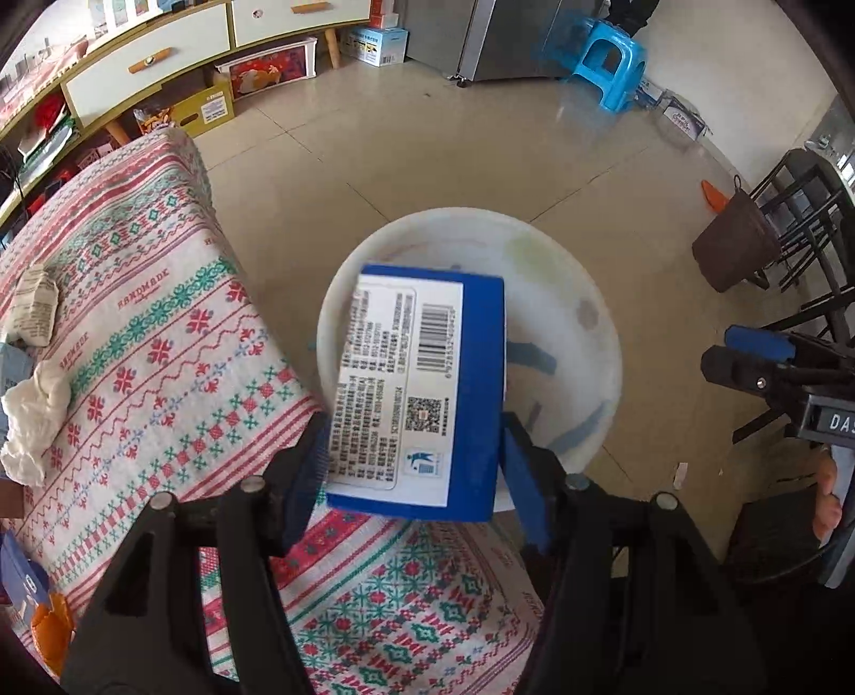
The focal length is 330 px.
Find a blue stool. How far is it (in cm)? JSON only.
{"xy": [615, 95], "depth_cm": 106.5}
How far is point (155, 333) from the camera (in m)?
0.139
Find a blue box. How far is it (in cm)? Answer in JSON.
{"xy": [417, 416], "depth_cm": 10.0}
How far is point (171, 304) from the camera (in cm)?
14.8
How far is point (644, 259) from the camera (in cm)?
68.7
